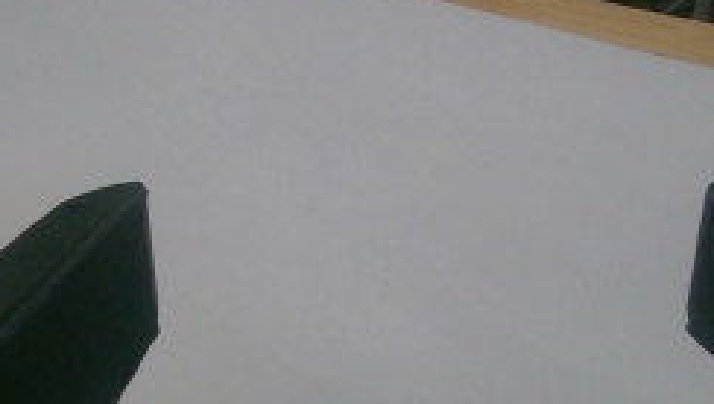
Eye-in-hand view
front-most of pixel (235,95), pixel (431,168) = pixel (431,168)
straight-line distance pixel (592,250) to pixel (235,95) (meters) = 0.209
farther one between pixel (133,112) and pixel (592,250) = pixel (133,112)
